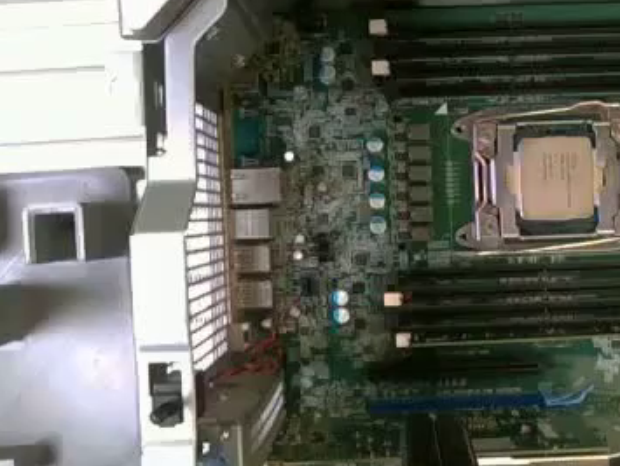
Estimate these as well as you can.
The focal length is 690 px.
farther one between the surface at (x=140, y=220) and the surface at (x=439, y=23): the surface at (x=439, y=23)
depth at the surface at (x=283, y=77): 36.0 centimeters
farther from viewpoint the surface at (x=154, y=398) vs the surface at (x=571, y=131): the surface at (x=571, y=131)
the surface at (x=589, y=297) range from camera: 34.1 centimeters
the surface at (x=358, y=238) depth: 35.7 centimeters
